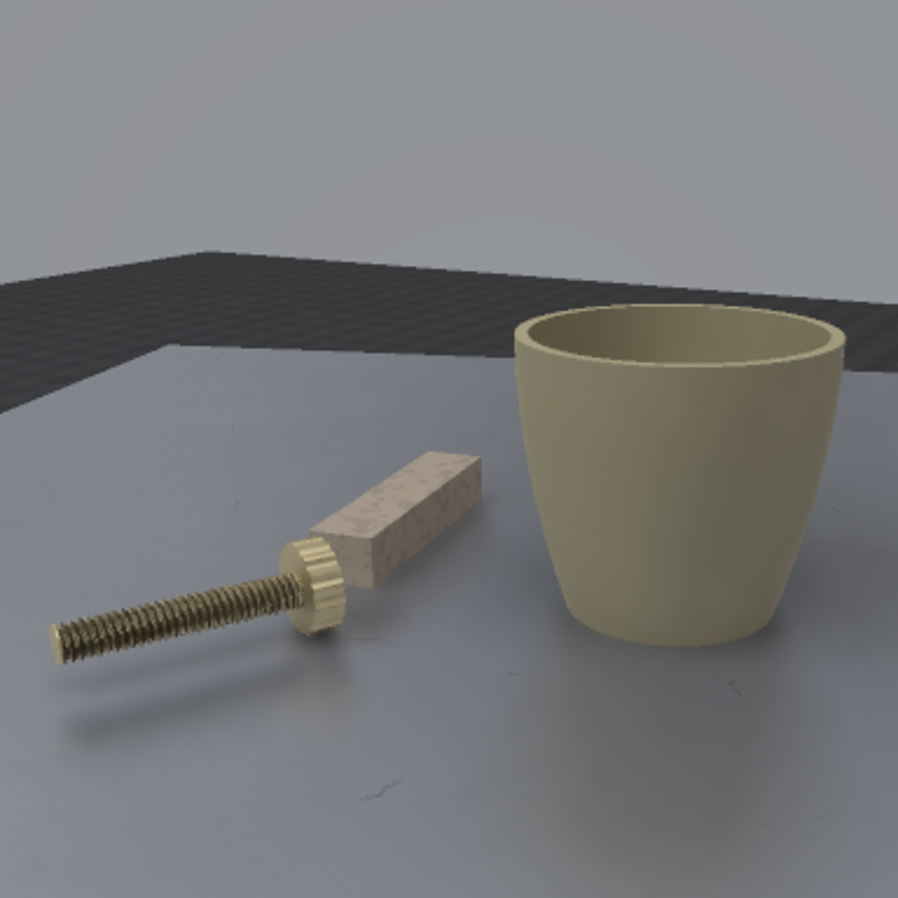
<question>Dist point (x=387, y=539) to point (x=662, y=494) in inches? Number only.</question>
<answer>3.0</answer>
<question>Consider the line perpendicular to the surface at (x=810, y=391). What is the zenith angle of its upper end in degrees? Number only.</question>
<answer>88</answer>
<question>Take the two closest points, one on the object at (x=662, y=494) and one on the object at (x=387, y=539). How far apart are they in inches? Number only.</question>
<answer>1.4</answer>
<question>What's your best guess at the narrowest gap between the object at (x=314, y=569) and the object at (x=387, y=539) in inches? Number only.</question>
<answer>0.6</answer>
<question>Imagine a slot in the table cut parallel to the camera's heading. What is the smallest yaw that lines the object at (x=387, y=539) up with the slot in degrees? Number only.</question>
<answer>24</answer>
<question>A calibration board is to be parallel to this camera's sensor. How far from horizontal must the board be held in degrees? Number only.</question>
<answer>74</answer>
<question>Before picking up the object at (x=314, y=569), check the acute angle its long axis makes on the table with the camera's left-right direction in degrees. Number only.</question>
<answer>29</answer>
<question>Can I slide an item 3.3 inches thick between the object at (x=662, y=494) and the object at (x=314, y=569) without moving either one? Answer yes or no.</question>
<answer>No.</answer>
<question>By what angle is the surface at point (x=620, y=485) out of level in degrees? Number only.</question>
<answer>82</answer>
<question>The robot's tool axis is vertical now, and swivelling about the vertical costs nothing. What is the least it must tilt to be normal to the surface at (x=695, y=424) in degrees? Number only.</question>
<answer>85</answer>
